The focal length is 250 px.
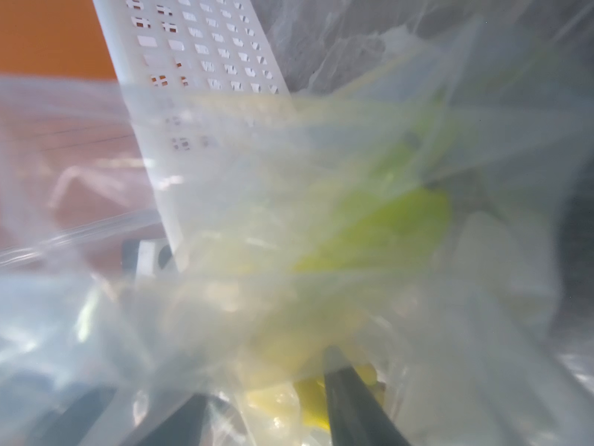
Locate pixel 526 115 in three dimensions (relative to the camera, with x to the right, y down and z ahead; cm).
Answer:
(7.1, -3.2, 8.7)

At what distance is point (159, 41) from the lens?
0.398ft

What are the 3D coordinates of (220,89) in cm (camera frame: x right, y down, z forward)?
(-4.7, -7.5, 14.5)

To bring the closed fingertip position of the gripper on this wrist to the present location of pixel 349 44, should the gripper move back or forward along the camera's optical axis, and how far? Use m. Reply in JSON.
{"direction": "forward", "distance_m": 0.036}

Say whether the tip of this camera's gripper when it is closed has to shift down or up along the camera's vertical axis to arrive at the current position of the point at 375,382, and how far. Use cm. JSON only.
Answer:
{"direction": "down", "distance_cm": 2.1}

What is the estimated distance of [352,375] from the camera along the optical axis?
0.082m

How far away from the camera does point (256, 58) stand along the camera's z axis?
16.6 cm

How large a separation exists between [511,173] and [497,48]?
3.8cm

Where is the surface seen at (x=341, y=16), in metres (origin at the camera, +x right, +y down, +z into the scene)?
(0.022, -0.098, 0.130)

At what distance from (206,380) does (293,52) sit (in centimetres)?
18.5

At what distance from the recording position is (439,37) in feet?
0.325

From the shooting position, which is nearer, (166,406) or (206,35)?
(166,406)

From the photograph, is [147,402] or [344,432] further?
[147,402]

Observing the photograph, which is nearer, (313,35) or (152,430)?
(152,430)

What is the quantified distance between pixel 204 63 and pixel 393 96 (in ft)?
0.344

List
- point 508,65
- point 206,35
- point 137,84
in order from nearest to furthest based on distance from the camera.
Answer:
point 508,65 → point 137,84 → point 206,35

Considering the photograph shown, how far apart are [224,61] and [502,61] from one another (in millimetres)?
134

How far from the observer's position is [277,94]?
0.543 ft

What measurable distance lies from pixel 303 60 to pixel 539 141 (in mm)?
125

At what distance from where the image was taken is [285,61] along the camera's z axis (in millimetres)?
172

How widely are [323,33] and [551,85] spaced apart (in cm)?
10.4

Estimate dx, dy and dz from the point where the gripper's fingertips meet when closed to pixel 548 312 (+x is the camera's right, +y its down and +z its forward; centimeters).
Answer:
(9.8, -2.0, 0.3)

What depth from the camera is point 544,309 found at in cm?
10.0

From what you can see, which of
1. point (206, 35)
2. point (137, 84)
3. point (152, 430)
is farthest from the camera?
point (206, 35)

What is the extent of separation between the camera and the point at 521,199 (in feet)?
0.311

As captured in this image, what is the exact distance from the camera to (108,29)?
0.350 ft

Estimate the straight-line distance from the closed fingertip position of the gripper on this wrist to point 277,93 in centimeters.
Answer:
15.1
